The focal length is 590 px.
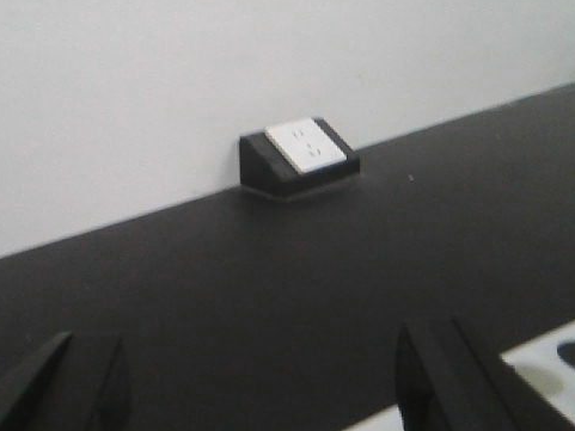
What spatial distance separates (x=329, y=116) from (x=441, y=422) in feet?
2.686

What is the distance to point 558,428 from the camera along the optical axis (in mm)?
85

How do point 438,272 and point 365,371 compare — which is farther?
point 438,272

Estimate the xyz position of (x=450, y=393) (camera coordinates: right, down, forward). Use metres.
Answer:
(0.025, 0.028, 0.094)

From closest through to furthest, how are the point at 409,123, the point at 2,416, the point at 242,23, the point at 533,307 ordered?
the point at 2,416, the point at 533,307, the point at 242,23, the point at 409,123

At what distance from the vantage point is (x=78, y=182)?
64.2 centimetres

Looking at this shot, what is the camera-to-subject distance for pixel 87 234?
0.657 m

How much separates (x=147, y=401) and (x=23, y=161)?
32.7 centimetres

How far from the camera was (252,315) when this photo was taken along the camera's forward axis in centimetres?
48.6

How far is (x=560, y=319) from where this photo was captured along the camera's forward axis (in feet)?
1.549

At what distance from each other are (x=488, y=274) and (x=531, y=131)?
0.548 m

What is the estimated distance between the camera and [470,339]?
109mm

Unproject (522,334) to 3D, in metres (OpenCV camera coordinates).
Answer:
(0.176, 0.090, 0.454)

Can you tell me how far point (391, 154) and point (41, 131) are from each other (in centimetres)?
51.8

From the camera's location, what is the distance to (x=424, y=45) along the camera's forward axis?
1002mm

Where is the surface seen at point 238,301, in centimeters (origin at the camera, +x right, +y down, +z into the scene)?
(-4.2, 7.5, 51.0)

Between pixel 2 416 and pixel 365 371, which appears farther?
pixel 365 371

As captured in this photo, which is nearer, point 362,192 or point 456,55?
point 362,192

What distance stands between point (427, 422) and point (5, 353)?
426mm

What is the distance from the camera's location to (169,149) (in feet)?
2.337

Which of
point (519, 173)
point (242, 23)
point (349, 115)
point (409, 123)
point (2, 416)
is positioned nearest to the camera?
point (2, 416)

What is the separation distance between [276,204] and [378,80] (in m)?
0.334

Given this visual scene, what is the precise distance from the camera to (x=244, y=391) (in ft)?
1.304
